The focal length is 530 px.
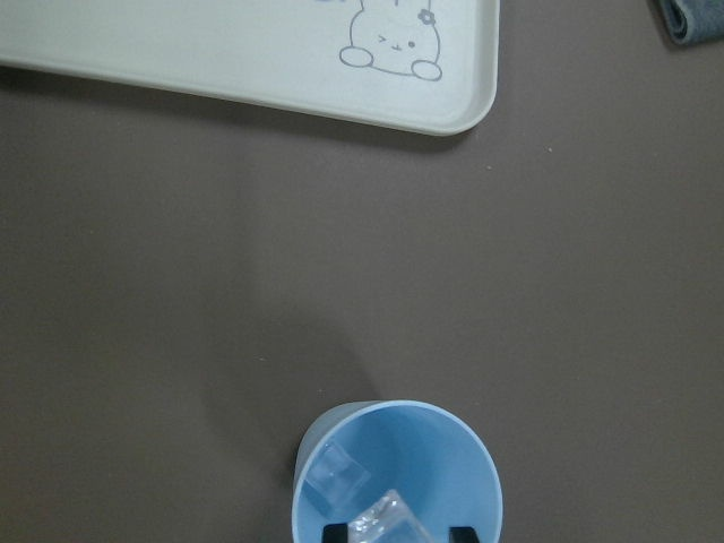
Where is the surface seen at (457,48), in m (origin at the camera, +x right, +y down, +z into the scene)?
(0.055, -0.132, 0.306)

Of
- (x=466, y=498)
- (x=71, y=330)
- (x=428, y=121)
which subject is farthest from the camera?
(x=428, y=121)

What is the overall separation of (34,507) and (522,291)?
0.856 feet

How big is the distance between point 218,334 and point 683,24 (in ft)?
1.127

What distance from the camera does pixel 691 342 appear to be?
1.044ft

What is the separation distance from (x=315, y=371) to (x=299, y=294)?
4.0 centimetres

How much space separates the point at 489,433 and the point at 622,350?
0.097 meters

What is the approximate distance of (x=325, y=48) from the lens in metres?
0.288

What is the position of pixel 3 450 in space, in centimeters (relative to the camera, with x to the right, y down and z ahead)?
(-15.8, 7.8, 23.0)

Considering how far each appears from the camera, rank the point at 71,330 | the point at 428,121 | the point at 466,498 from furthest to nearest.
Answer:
the point at 428,121, the point at 71,330, the point at 466,498

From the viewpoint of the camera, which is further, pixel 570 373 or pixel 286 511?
pixel 570 373

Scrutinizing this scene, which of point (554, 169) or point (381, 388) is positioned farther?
point (554, 169)

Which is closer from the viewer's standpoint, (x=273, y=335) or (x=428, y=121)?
(x=273, y=335)

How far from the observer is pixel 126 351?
9.72 inches

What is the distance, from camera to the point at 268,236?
0.269 metres

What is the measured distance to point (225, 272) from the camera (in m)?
0.262

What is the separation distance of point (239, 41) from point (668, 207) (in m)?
0.272

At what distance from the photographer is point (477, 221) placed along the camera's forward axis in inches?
11.67

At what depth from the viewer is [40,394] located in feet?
0.775

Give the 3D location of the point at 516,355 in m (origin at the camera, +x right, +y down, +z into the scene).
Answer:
(0.085, 0.045, 0.291)

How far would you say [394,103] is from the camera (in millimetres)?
292

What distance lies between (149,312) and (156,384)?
3.4 centimetres

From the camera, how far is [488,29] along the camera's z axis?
30.9 centimetres
